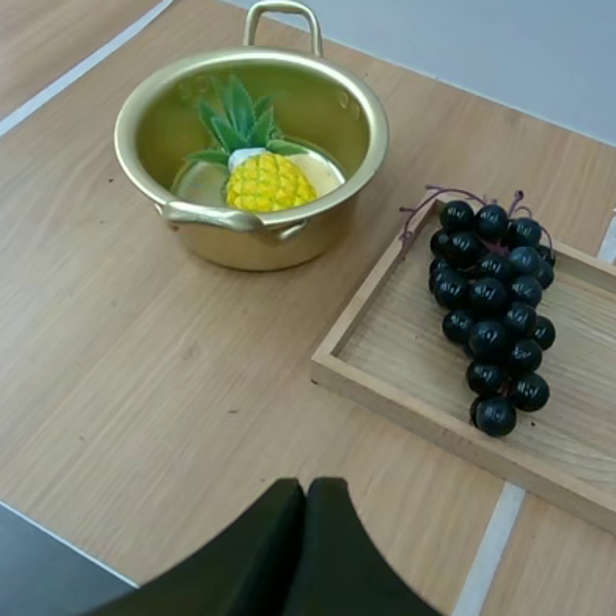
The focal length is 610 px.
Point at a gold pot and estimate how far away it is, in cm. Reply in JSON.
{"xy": [330, 110], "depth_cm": 42.5}
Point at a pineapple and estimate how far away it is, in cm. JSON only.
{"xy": [267, 181], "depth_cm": 36.6}
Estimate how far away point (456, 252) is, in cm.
37.3
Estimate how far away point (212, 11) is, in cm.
55.5
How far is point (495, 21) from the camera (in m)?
0.46
